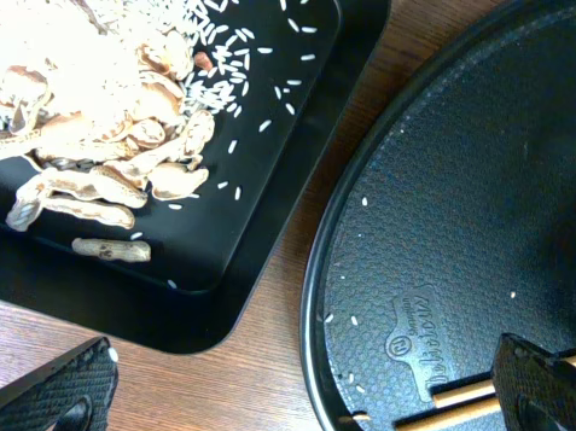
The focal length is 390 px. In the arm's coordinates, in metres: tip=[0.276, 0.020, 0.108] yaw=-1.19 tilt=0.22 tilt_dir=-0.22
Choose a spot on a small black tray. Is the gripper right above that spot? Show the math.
Small black tray: at (272, 181)
Going straight down, the gripper lands at: (280, 242)
Error right in the image ≈ -0.002 m
Error up in the image ≈ 0.021 m
Image right, in the arm's axes = (cos(yaw), sin(yaw)) = (cos(-1.19), sin(-1.19)) = (0.372, -0.928)
Image up, in the arm's axes = (-sin(yaw), cos(yaw)) = (0.928, 0.372)
Move = error right * image right + error up * image up = -0.002 * (0.372, -0.928) + 0.021 * (0.928, 0.372) = (0.019, 0.010) m
Target = tip + move = (0.276, 0.020) + (0.019, 0.010) = (0.295, 0.030) m
Distance to move = sqrt(0.019^2 + 0.010^2) = 0.021 m
Lined up (within 0.02 m)? 0.021 >= 0.02, so no
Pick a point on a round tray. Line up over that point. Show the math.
Round tray: at (524, 181)
Going straight down, the gripper lands at: (280, 242)
Error right in the image ≈ 0.141 m
Error up in the image ≈ 0.019 m
Image right, in the arm's axes = (cos(yaw), sin(yaw)) = (cos(-1.19), sin(-1.19)) = (0.372, -0.928)
Image up, in the arm's axes = (-sin(yaw), cos(yaw)) = (0.928, 0.372)
Move = error right * image right + error up * image up = 0.141 * (0.372, -0.928) + 0.019 * (0.928, 0.372) = (0.070, -0.124) m
Target = tip + move = (0.276, 0.020) + (0.070, -0.124) = (0.346, -0.104) m
Distance to move = sqrt(0.070^2 + (-0.124)^2) = 0.142 m
Lined up before moving (within 0.02 m)? 0.142 >= 0.02, so no
